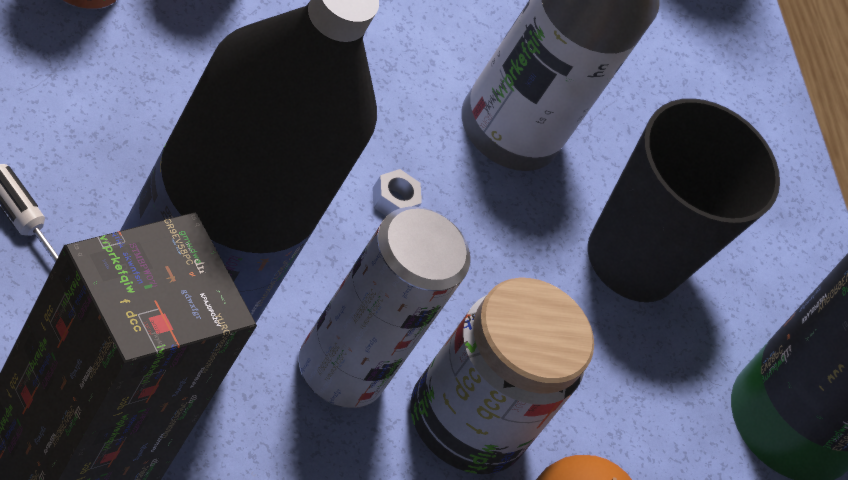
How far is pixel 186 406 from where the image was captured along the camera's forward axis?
136.3 centimetres

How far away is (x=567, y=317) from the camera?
150.7cm

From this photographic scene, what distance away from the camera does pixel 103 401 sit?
130.5cm

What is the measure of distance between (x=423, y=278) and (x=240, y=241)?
0.117 meters

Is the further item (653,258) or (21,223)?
(653,258)

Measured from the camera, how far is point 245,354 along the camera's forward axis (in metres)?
1.543

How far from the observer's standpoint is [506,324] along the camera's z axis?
58.57 inches

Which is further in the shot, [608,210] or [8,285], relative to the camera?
[608,210]

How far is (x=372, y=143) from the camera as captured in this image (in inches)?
65.54

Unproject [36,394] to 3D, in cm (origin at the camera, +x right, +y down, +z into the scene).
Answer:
(-19.2, 7.7, 136.2)

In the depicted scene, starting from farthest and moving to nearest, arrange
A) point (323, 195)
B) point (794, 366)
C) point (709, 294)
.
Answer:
point (709, 294) > point (794, 366) > point (323, 195)

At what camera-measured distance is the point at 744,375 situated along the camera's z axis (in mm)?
1652

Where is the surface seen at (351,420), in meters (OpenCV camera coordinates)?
(-0.041, 0.102, 1.545)

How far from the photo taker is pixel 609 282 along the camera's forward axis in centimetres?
166.9

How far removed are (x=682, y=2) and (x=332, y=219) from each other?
346 millimetres

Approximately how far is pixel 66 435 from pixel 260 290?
13.9cm
